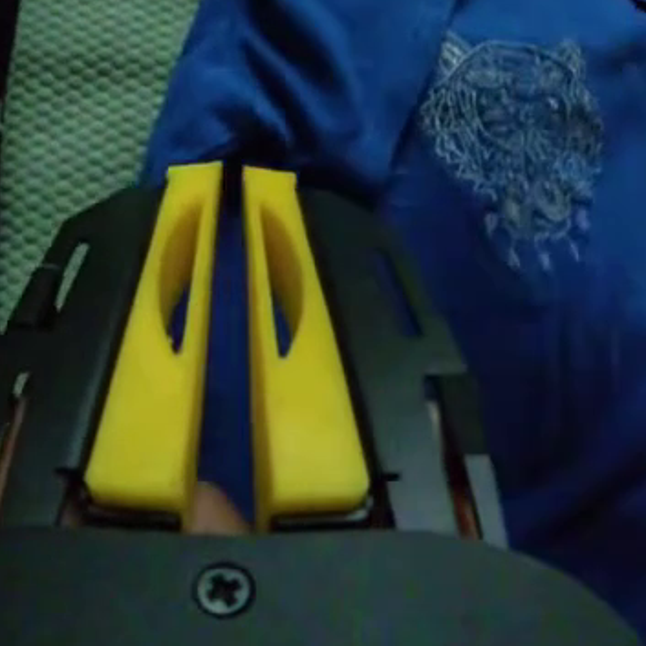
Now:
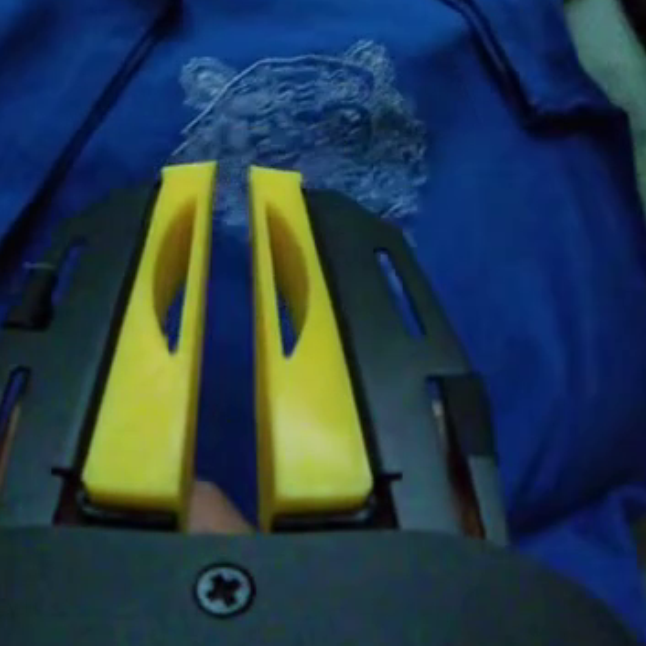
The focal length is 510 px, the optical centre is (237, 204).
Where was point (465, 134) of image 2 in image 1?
[632, 136]
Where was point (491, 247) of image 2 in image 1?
[643, 236]
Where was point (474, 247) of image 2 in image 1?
[632, 233]
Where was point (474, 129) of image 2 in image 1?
[638, 132]
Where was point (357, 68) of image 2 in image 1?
[561, 63]
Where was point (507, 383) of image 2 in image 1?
[644, 352]
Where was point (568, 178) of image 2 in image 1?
out of view
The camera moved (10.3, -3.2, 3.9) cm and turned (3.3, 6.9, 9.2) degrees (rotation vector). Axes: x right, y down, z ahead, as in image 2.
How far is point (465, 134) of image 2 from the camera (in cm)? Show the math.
Same point in image 1: (632, 136)
Lens distortion: too large to triangulate
Depth: about 34.2 cm
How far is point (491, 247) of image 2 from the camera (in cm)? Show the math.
Same point in image 1: (643, 236)
Lens distortion: too large to triangulate
Depth: about 31.5 cm
